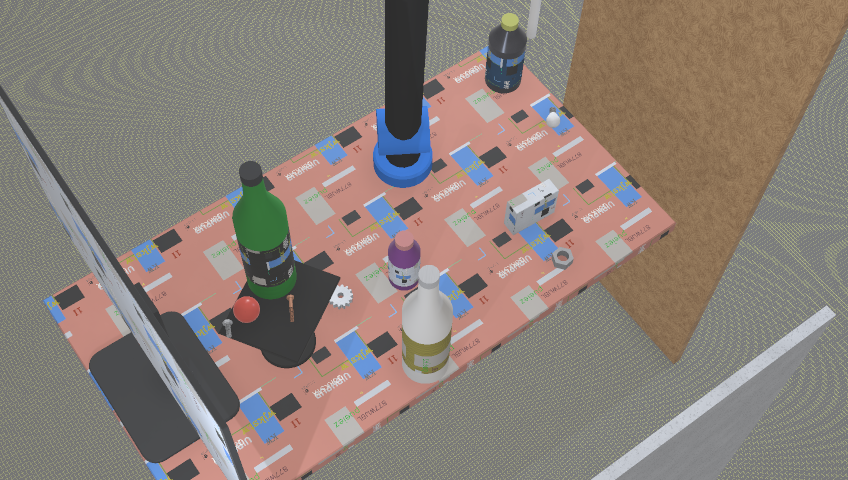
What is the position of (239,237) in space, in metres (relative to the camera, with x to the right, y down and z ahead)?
(-0.260, -0.004, 1.649)

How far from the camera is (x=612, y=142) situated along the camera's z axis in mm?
2550

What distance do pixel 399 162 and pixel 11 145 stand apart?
61.46 inches

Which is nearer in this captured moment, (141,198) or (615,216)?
(615,216)

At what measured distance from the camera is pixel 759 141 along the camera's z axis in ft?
6.892

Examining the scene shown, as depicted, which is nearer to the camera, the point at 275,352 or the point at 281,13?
the point at 275,352

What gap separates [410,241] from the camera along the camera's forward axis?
1.858 metres

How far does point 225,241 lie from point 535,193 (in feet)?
1.751

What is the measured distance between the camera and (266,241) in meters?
1.637

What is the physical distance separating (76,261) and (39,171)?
1.368 metres

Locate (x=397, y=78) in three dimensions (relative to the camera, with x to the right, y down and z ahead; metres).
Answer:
(-0.040, -0.244, 1.765)

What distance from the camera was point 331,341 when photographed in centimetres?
191.0

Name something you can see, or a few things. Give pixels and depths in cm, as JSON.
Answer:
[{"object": "monitor", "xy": [126, 358], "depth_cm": 187.8}, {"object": "bottle", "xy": [426, 329], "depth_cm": 170.9}]

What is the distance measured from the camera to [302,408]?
1851 millimetres

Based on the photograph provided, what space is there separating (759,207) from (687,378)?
54.9 cm

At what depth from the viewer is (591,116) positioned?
256.8 cm

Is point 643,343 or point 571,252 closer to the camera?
point 571,252

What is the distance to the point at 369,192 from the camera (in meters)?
2.054
